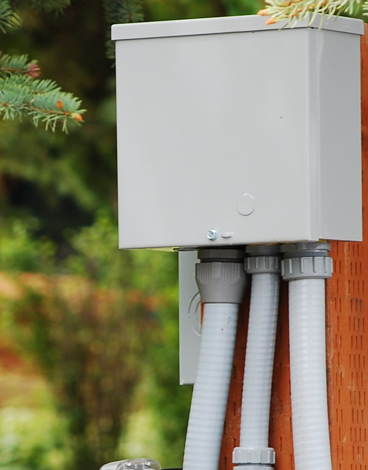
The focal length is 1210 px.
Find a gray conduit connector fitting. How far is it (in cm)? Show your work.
Position in the image: (221, 275)
Edges: (219, 248), (222, 303)
Size in pixels = √((222 − 219)² + (303 − 248)²) = 55 px
Physical size ≈ 5.3 cm
Distance from the camera = focal length × physical size / size in pixels = 1210 × 5.3 / 55 = 116.6 cm
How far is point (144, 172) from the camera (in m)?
1.134
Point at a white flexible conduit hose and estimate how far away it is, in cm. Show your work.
Position in the image: (259, 360)
Edges: (252, 446), (267, 273)
Size in pixels = √((267 − 252)² + (446 − 273)²) = 174 px
Physical size ≈ 16.4 cm
Distance from the camera = focal length × physical size / size in pixels = 1210 × 16.4 / 174 = 114.0 cm
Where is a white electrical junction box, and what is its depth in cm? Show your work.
Position in the image: (238, 132)
Edges: (118, 144), (359, 119)
Size in pixels = √((359 − 118)² + (144 − 119)²) = 242 px
Physical size ≈ 22.2 cm
Distance from the camera = focal length × physical size / size in pixels = 1210 × 22.2 / 242 = 111.0 cm
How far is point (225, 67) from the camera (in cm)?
110.7
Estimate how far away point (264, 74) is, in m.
1.091
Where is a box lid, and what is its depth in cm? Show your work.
Position in the image: (224, 27)
Edges: (111, 31), (361, 21)
Size in pixels = √((361 − 111)² + (31 − 21)²) = 250 px
Physical size ≈ 23.3 cm
Distance from the camera = focal length × physical size / size in pixels = 1210 × 23.3 / 250 = 112.8 cm
